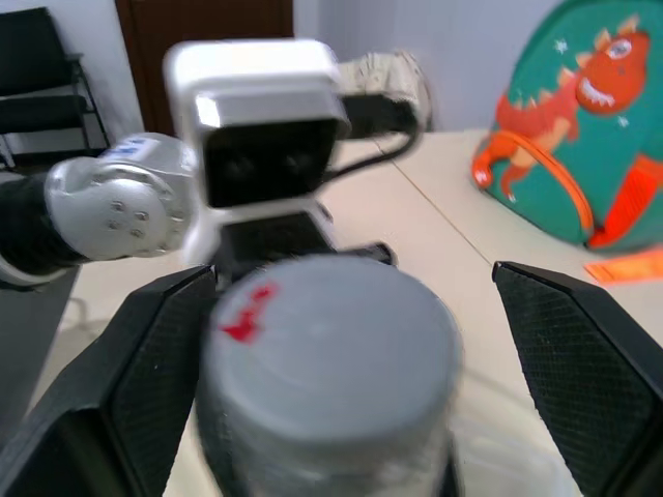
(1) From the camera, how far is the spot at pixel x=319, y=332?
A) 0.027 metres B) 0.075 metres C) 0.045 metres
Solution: B)
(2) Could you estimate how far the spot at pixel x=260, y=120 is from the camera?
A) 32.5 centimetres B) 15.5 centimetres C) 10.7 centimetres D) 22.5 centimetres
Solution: C)
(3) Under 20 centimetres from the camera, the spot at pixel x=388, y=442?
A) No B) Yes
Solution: B)
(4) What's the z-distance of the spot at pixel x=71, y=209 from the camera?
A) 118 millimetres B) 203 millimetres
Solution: B)
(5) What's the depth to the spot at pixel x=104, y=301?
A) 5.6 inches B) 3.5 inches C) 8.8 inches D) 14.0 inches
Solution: D)
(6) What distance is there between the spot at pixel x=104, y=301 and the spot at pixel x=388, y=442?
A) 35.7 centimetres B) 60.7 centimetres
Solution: A)
